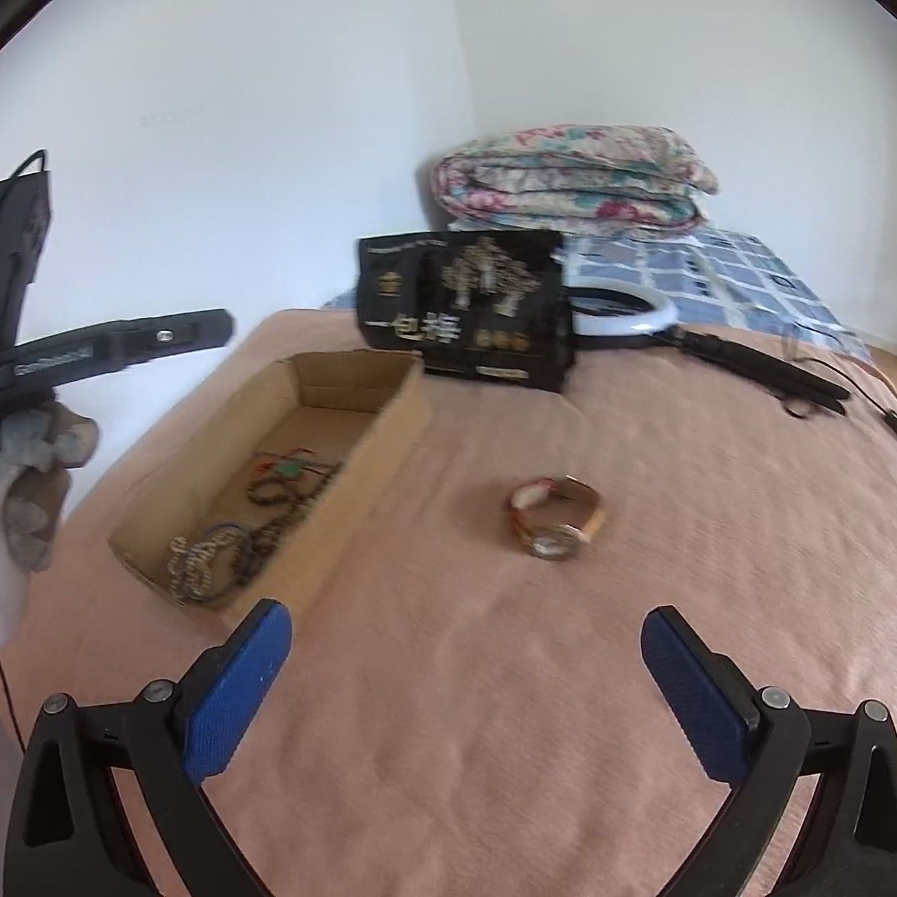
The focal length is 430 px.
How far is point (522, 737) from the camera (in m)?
0.181
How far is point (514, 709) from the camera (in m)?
0.192
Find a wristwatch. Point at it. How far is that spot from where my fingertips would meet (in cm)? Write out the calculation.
Where the fingertips would meet: pixel (464, 597), depth ≈ 12.9 cm
Wristwatch: pixel (556, 515), depth ≈ 27.4 cm
Forward = object depth - fingertip depth = 27.4 - 12.9 = 14.5 cm
Right of the fingertips ≈ 6.1 cm
Down from the fingertips ≈ -1.4 cm
Straight-line distance = sqrt(forward^2 + right^2 + down^2) = sqrt(14.5^2 + 6.1^2 + (-1.4)^2) = 15.8 cm
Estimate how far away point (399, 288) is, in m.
0.415
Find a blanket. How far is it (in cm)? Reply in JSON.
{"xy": [528, 725], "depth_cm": 18.4}
